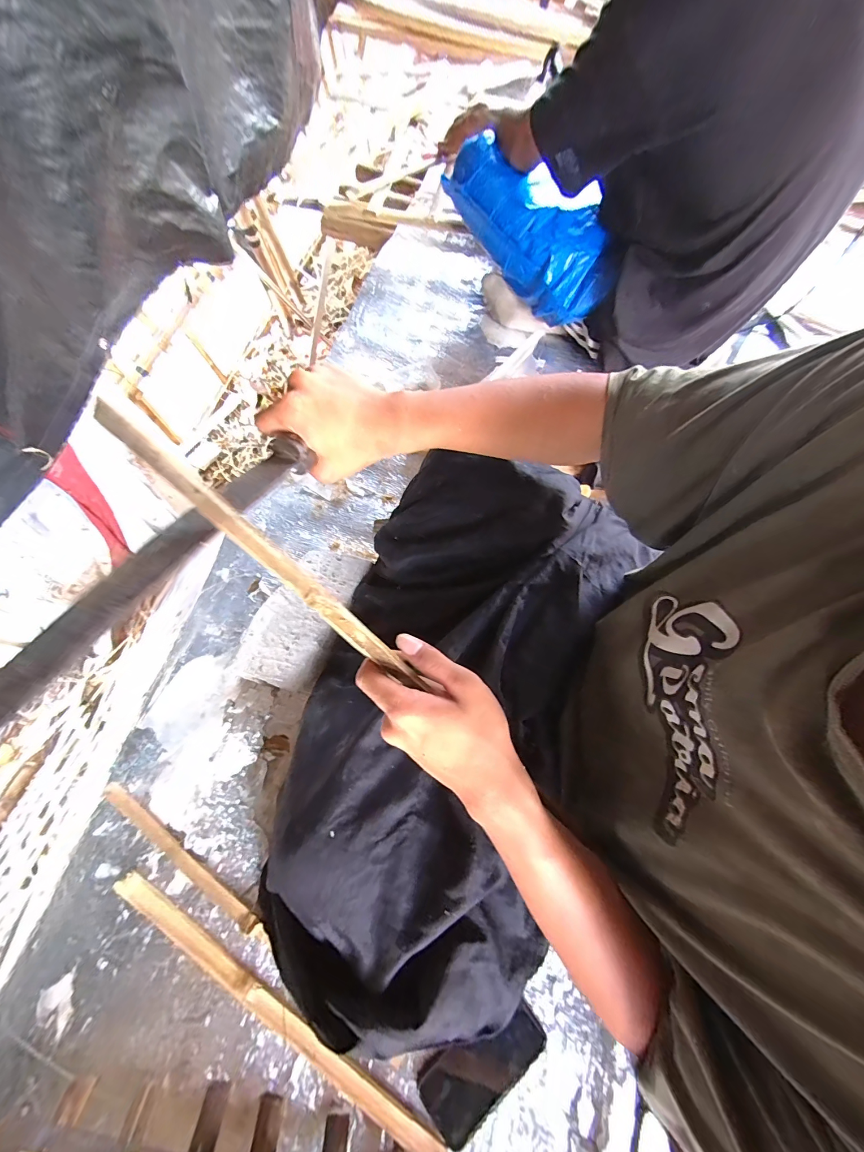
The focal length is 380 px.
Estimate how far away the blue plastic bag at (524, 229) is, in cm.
72.2
